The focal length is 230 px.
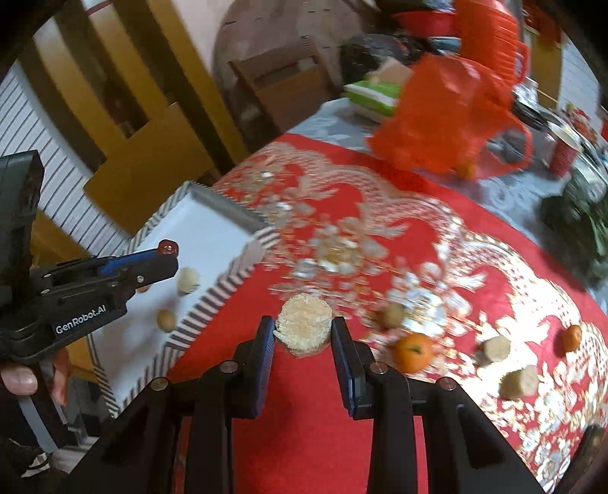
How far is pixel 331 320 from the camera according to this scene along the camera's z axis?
11.8cm

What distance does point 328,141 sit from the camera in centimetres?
37.7

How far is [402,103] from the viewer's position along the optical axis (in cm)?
24.5

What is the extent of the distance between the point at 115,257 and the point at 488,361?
341 millimetres

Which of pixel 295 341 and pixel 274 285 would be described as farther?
pixel 274 285

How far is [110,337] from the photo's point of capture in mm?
281

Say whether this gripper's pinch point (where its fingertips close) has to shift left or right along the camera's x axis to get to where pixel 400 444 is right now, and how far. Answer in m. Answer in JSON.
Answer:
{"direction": "right", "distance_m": 0.025}

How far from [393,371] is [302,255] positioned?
0.648 feet

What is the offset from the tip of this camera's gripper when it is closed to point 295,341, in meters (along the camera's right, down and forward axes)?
(-0.003, 0.003, -0.017)

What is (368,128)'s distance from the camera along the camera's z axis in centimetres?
38.1

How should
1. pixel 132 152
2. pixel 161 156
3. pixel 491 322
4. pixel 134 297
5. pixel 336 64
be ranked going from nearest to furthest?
1. pixel 491 322
2. pixel 134 297
3. pixel 132 152
4. pixel 161 156
5. pixel 336 64

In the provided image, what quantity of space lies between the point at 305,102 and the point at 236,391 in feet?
3.087

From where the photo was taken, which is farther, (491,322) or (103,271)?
(491,322)

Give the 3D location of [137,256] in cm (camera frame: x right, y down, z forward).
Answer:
(-13.5, -0.4, 16.0)

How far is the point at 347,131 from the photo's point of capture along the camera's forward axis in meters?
0.387

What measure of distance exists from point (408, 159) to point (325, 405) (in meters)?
0.315

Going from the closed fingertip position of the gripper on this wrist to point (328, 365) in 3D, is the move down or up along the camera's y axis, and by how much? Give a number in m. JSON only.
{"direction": "down", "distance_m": 0.058}

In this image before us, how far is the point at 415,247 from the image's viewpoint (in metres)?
0.231

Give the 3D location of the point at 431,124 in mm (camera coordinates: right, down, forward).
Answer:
(152, -159, 204)

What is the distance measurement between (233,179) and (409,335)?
14.27 inches

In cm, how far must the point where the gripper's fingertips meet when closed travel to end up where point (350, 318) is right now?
9.8

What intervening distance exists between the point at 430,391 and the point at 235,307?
0.726 ft

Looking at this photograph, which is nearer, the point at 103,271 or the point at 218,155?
the point at 103,271

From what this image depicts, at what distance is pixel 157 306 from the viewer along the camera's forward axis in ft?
0.927

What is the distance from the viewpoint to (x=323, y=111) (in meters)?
0.457

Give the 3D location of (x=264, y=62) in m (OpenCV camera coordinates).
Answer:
(-0.124, -0.693, 0.583)

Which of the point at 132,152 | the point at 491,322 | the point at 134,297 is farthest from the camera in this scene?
the point at 132,152
